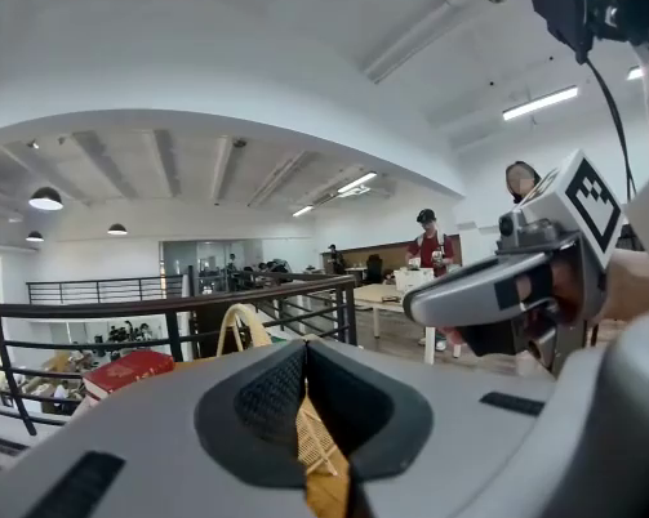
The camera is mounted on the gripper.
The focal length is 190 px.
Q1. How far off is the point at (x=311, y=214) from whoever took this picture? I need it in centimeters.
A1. About 587.4 cm from the camera.

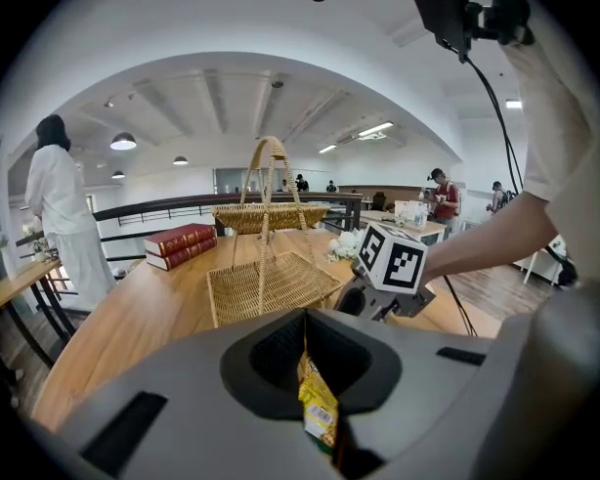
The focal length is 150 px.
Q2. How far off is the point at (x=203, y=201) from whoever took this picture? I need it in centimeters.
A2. About 91.8 cm from the camera.

